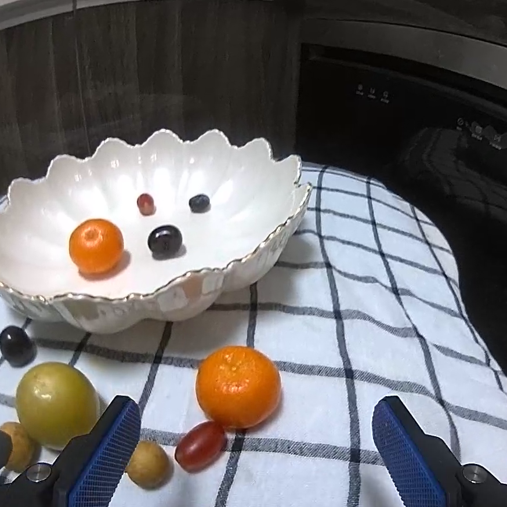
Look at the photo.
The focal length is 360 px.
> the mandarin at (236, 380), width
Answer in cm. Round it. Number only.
4
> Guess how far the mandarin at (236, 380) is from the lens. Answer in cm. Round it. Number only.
17
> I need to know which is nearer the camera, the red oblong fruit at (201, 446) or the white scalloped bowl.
red oblong fruit
